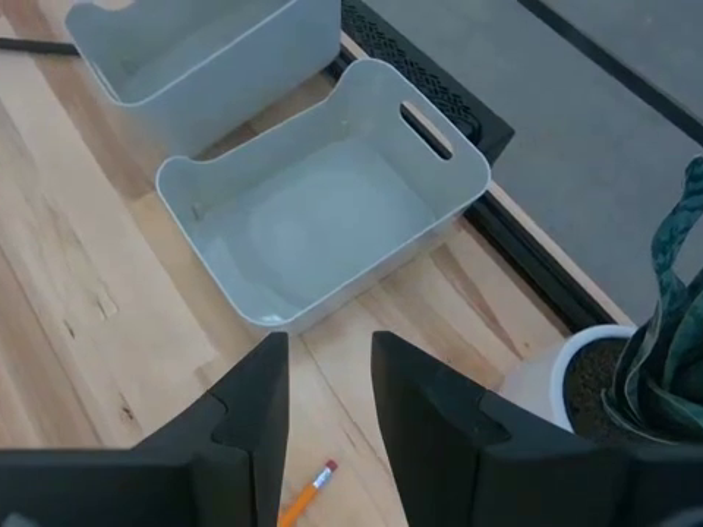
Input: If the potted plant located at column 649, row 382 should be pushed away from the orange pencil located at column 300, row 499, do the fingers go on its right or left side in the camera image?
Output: left
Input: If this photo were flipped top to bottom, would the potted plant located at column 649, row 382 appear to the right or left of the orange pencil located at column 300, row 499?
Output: right
